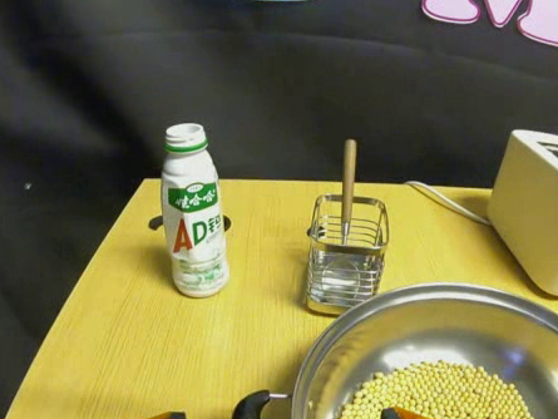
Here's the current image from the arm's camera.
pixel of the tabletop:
(132, 340)
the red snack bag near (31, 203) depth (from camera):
Not in view
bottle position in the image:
(193, 216)
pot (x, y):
(459, 404)
